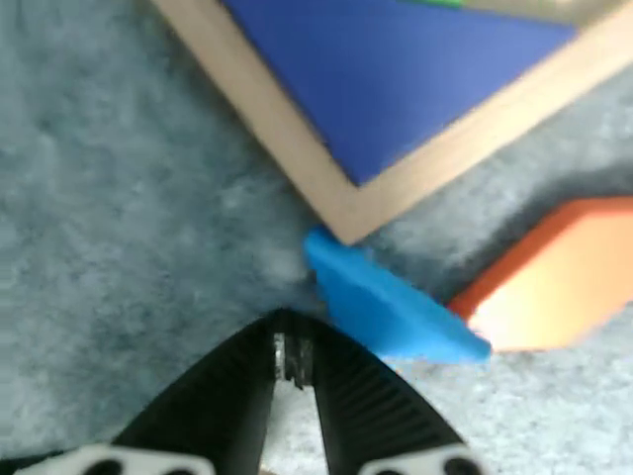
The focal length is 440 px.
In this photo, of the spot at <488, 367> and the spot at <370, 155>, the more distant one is the spot at <488, 367>.
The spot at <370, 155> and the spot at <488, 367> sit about 7.0cm from each other.
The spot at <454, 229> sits 10.7cm from the camera.
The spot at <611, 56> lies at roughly 8.4cm from the camera.
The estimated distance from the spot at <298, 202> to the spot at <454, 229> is 3.8cm.
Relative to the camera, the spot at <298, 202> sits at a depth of 10.4cm.
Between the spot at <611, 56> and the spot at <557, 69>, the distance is 1.0cm.
